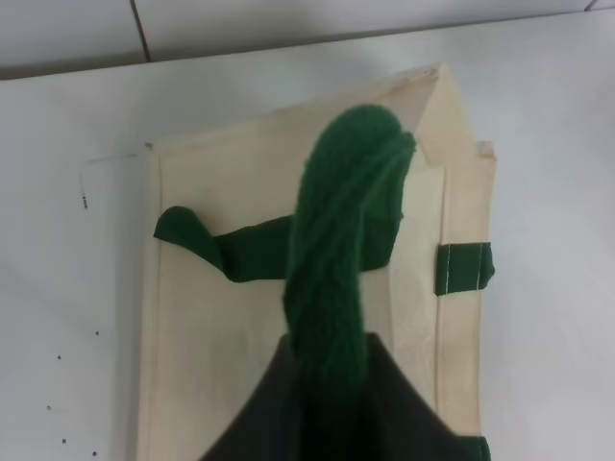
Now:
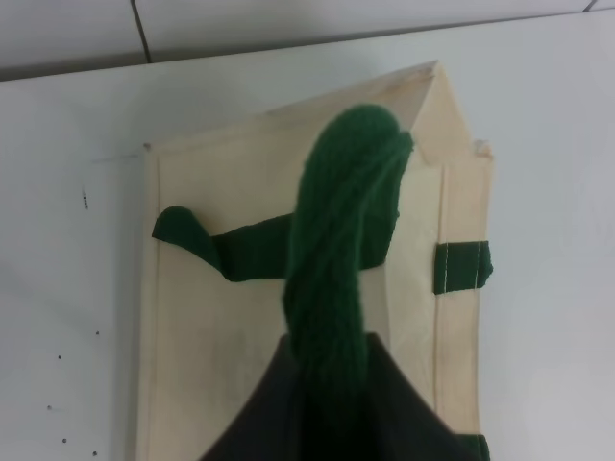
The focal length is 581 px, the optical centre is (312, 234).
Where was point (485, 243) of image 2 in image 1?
[487, 244]
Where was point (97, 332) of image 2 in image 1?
[97, 332]
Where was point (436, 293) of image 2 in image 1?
[438, 294]
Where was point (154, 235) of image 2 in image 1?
[155, 235]
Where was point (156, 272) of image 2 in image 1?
[155, 272]
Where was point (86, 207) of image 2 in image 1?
[86, 208]
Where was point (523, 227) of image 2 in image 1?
[523, 226]
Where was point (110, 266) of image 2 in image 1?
[109, 266]
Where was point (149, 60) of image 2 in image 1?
[149, 58]
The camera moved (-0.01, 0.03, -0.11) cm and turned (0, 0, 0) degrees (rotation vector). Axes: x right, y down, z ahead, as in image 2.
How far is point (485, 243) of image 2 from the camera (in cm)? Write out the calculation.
In image 1: (487, 244)
Lens distortion: small
Corrected for the turn = (487, 244) rotated by (0, 0, 0) degrees = (487, 244)
Shift in x = 487 − 485 = 2 px, too small to triangulate
Depth ≈ 47.7 cm
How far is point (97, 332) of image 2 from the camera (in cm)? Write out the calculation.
In image 1: (97, 332)
Lens distortion: small
Corrected for the turn = (97, 332) rotated by (0, 0, 0) degrees = (97, 332)
Shift in x = 97 − 97 = 0 px, too small to triangulate
Depth ≈ 44.4 cm
